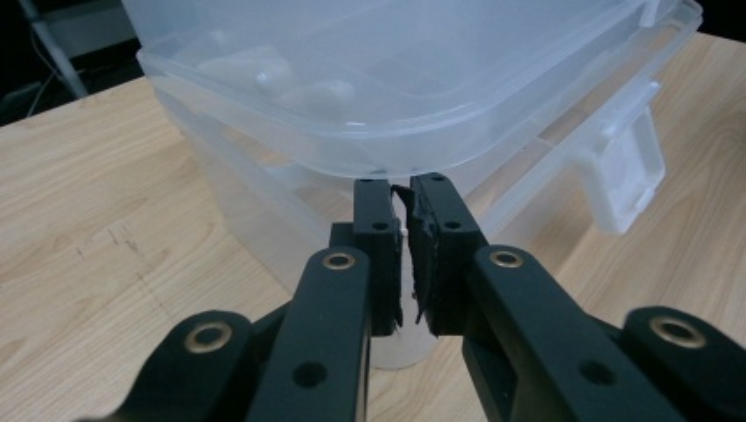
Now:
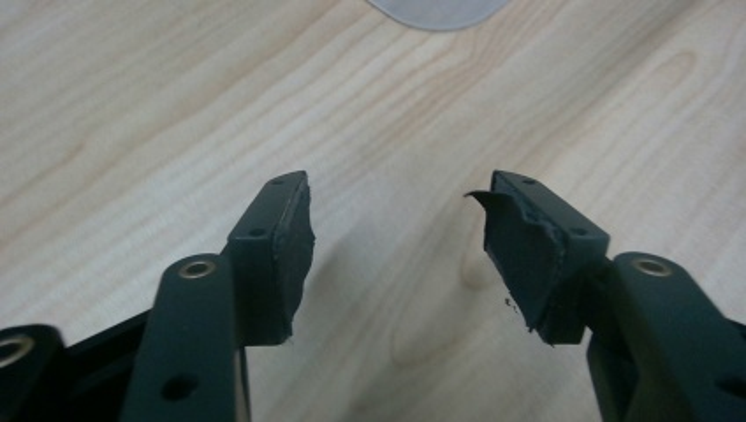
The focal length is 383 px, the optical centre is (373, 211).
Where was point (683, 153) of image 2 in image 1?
out of view
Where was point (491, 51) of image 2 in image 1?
[423, 388]
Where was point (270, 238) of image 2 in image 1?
on the gripper
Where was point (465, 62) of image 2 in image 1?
[403, 399]
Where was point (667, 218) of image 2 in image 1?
out of view
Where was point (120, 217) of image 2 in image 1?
out of view
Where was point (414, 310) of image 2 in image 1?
out of view
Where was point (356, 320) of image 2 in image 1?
out of view
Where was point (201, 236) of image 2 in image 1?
out of view
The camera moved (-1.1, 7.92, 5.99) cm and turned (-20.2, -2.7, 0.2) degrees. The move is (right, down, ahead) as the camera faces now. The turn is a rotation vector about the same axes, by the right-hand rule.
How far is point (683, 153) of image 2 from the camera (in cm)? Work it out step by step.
Match in image 1: out of view, so can't triangulate
Estimated depth ≈ 12.8 cm
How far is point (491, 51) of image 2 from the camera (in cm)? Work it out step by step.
Match in image 1: (423, 388)
Lens distortion: small
Corrected for the turn = (423, 388) rotated by (20.2, 2.7, -0.2) degrees = (437, 242)
Shift in y = 242 - 51 = 191 px
Pixels from centre = 242 - 211 = 31 px
Depth = (focal length · move down - pixels from centre · move ahead) / shift = (383 · 7.92 - 31 · 5.99) / 191 = (3033.36 - 185.69) / 191 = 2847.67 / 191 = 14.9 cm
